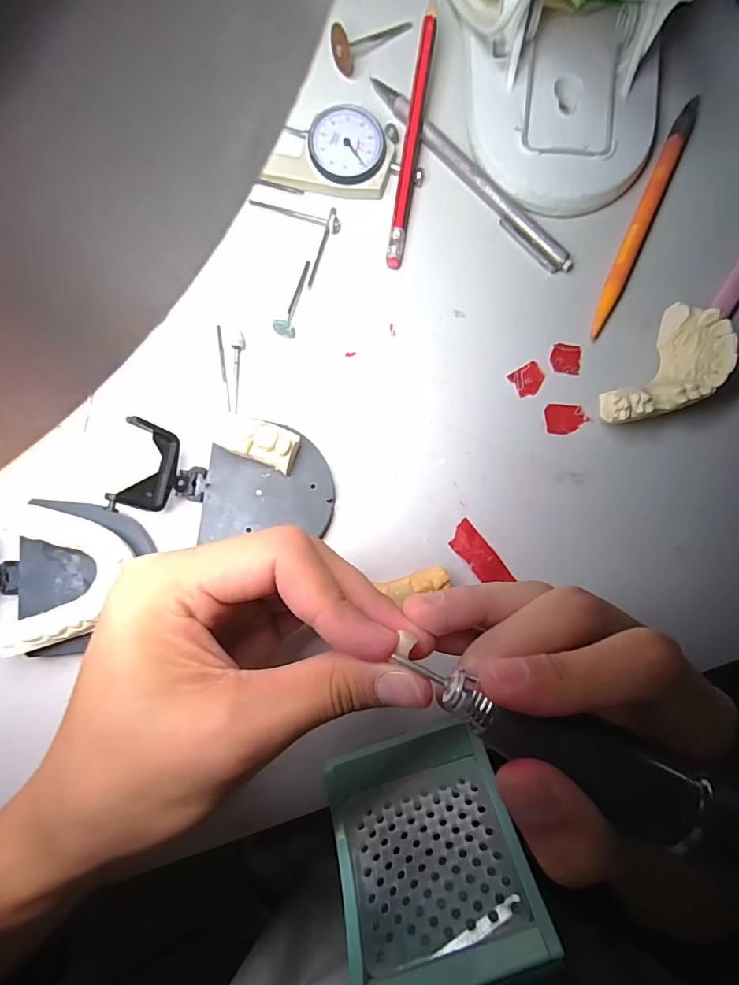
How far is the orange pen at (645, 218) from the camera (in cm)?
23.3
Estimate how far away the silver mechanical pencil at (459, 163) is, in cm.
23.0
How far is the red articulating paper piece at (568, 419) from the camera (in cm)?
23.0
